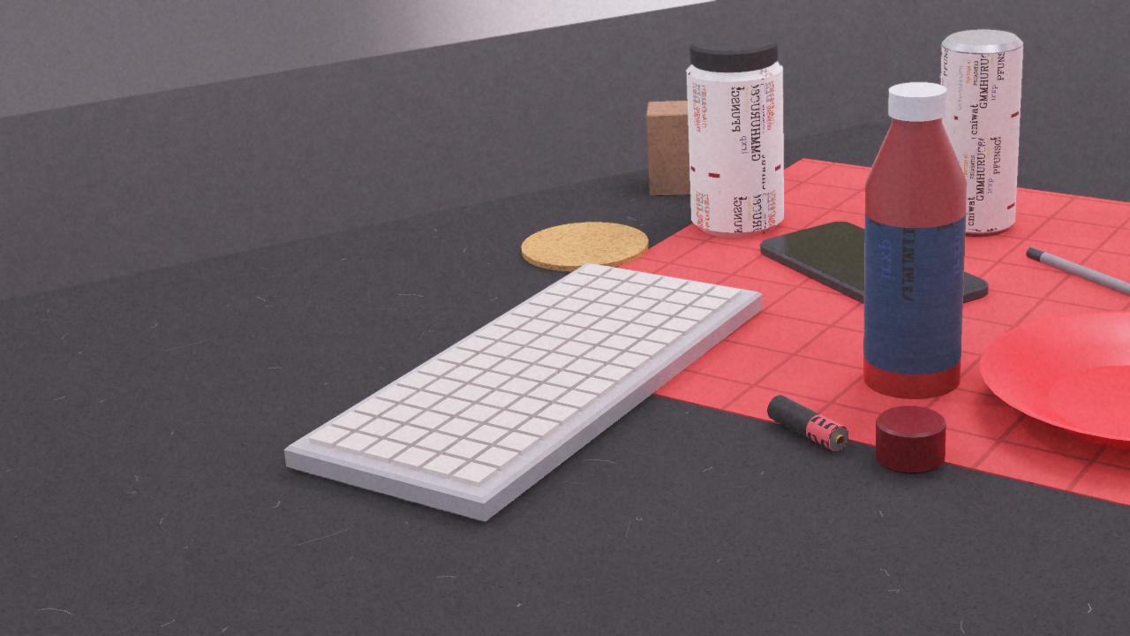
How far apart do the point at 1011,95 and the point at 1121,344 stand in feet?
0.765

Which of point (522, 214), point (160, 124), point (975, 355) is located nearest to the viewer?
point (975, 355)

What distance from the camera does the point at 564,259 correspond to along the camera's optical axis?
1150mm

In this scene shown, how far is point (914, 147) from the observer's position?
2.889ft

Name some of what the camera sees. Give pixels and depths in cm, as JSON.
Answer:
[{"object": "keyboard", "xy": [523, 389], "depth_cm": 92.6}, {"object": "cylinder", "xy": [910, 439], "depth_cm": 83.7}]

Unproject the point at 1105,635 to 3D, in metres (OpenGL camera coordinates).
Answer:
(0.228, -0.134, -0.706)

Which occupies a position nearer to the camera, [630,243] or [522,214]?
[630,243]

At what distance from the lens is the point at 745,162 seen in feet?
3.785

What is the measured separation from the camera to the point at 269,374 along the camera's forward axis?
1.010 meters

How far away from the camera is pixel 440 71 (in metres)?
5.413

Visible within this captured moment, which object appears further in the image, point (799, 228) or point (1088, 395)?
point (799, 228)

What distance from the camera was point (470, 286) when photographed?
1.126 m

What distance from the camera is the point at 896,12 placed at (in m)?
5.797

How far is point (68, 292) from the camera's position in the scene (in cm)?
116.1

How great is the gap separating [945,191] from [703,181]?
0.309m

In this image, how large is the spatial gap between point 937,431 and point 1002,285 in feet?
0.853

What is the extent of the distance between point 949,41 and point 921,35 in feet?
14.771

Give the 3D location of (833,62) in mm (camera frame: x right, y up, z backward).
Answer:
(837, 796, -5217)
